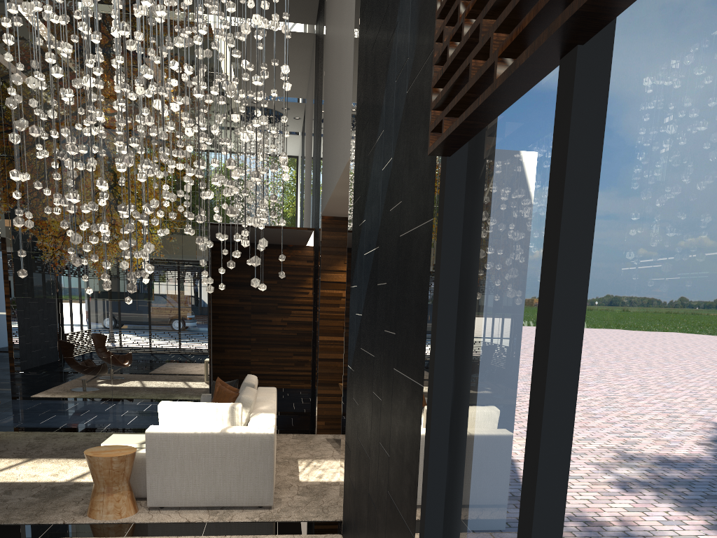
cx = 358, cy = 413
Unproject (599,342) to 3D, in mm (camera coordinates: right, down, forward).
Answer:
(373, -110, 933)

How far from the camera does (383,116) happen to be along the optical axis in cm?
299

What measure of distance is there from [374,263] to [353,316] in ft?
3.05

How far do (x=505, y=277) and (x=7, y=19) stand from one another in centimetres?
250

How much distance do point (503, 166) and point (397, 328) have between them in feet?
4.07

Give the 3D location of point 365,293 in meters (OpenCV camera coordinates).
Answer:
(0.04, -0.71, 3.54)

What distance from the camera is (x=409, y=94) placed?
7.82ft

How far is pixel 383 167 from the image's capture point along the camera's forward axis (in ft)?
9.73

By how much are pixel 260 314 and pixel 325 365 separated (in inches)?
175

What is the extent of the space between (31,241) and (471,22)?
7.74m

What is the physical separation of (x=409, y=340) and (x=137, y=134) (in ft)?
22.2

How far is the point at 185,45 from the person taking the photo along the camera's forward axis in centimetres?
295

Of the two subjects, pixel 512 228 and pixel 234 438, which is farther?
pixel 234 438

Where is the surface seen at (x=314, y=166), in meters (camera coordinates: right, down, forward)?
(-0.64, -3.57, 8.70)

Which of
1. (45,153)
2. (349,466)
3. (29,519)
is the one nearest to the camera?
(45,153)

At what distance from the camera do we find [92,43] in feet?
23.8

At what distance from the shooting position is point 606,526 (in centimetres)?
91

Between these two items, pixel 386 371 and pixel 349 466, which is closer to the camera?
pixel 386 371

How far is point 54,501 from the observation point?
201 inches

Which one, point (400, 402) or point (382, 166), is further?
point (382, 166)

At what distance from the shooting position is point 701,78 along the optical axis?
713 millimetres

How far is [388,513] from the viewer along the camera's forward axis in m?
2.71

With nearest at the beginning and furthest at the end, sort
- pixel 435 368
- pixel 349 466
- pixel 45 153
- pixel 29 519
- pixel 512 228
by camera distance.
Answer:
pixel 512 228 < pixel 435 368 < pixel 45 153 < pixel 349 466 < pixel 29 519
